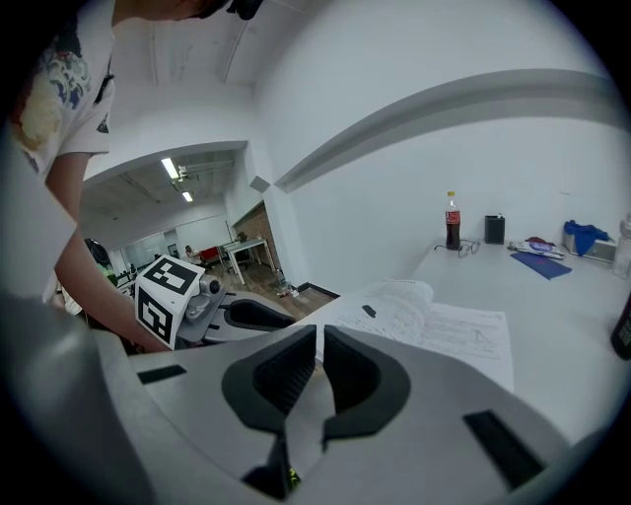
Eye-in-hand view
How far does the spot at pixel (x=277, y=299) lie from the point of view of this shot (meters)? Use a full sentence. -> In camera coordinates, the spot at pixel (x=277, y=299) has a depth of 2.013 meters.
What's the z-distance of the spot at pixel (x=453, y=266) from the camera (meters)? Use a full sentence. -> The distance from the camera to the spot at pixel (x=453, y=266) is 0.392 meters.
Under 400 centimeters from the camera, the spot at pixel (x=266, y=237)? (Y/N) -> Y
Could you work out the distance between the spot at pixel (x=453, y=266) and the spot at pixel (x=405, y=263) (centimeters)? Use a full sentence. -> Taking depth into account, the spot at pixel (x=453, y=266) and the spot at pixel (x=405, y=263) are 55.5 centimeters apart.
